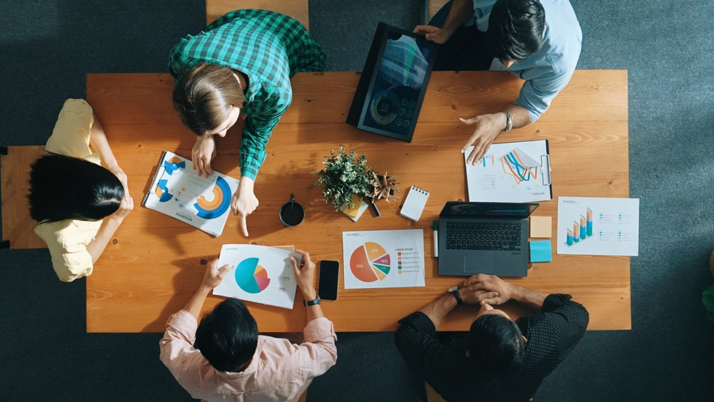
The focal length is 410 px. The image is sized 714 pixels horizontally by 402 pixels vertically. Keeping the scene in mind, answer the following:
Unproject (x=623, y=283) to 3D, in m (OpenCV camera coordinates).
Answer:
(0.99, 0.31, 1.51)

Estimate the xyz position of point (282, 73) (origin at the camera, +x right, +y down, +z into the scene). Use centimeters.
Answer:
(-25, -43, 138)

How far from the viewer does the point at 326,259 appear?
151cm

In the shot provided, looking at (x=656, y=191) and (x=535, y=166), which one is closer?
(x=535, y=166)

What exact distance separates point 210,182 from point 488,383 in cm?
125

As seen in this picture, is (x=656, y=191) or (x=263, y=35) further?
(x=656, y=191)

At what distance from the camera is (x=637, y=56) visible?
2.23 metres

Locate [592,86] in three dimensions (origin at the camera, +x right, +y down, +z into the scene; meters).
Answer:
(0.88, -0.43, 1.52)

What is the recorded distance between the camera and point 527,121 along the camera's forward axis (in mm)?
1481

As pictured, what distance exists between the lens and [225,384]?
139 cm

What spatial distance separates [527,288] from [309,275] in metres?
0.81

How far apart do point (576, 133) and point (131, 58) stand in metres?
2.23

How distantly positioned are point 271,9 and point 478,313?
1470 millimetres

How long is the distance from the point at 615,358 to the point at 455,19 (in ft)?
6.36

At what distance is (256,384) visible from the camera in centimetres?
139

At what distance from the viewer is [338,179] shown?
4.55ft

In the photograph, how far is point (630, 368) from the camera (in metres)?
2.17

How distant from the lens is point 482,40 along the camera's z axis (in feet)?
5.32

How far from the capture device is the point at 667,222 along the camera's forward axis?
2.21 meters

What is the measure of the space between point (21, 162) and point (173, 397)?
4.46ft

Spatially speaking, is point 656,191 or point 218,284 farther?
point 656,191
